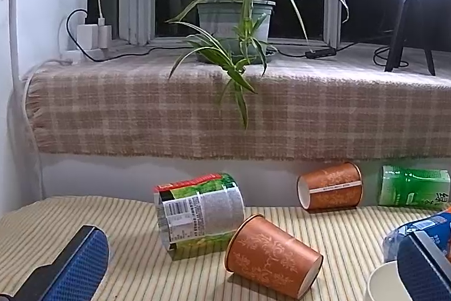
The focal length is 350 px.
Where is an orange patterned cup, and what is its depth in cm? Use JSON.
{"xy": [262, 254], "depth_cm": 32.8}
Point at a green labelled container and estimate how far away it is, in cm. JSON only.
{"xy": [402, 187], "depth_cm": 49.7}
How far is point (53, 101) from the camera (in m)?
0.504
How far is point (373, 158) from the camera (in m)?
0.541
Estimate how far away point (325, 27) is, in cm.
121.6
